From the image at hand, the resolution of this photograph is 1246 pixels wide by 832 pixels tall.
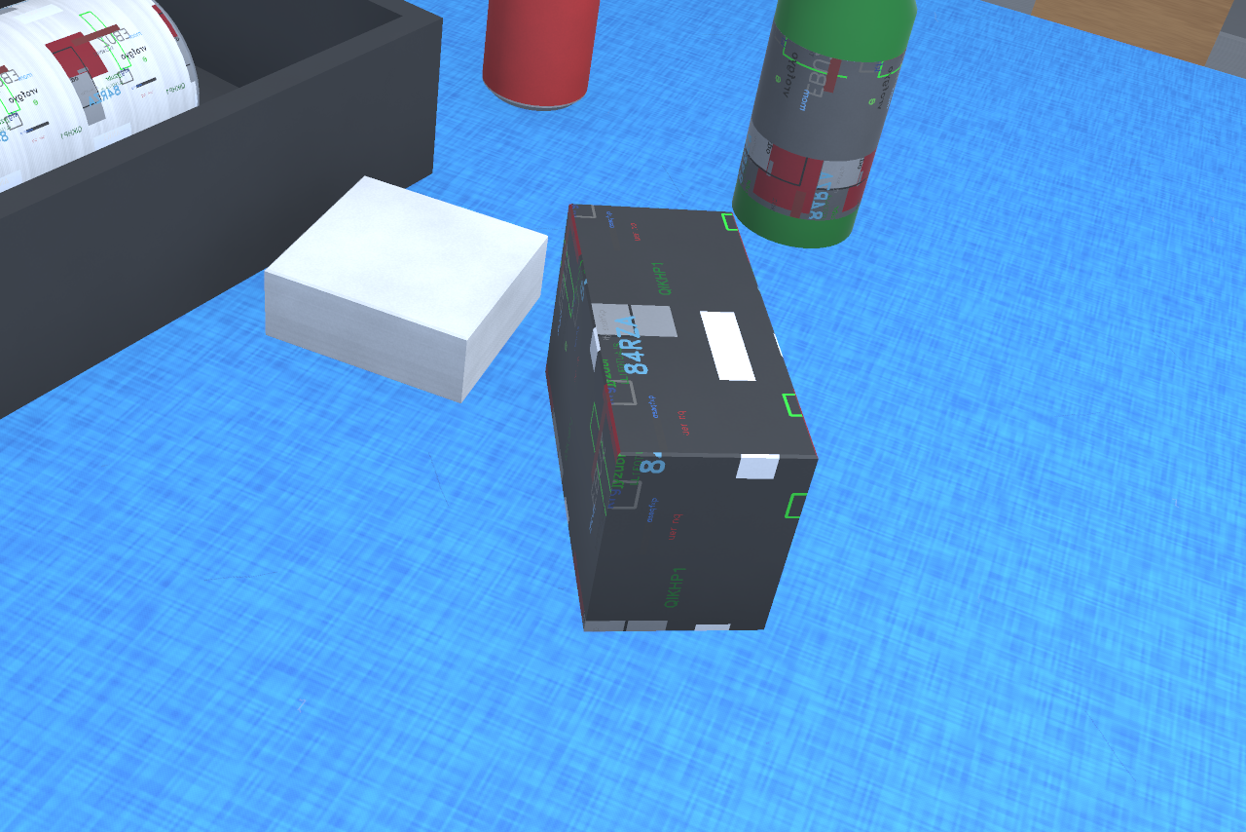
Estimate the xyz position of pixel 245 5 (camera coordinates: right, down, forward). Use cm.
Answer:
(-16.9, -18.4, 63.2)

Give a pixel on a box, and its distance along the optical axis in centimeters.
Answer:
(406, 287), 51.5 centimeters

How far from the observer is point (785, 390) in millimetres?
427

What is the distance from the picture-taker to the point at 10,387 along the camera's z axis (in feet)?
1.55

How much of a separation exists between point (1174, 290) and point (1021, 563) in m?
0.22

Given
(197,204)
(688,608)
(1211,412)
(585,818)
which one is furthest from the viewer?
(1211,412)

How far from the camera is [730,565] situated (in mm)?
431

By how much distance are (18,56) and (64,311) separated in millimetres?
109

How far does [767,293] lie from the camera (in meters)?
0.60

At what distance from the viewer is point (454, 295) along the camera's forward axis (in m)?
0.52

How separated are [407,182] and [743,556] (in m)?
0.28

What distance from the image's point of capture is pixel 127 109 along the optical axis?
548mm

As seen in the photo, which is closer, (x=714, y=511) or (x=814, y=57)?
(x=714, y=511)

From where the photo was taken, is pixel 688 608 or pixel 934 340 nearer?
pixel 688 608

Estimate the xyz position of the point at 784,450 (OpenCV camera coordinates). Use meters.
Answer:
(0.046, 0.010, 0.405)

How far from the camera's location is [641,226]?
0.48m

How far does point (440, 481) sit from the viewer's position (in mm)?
485

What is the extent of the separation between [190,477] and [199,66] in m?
0.28
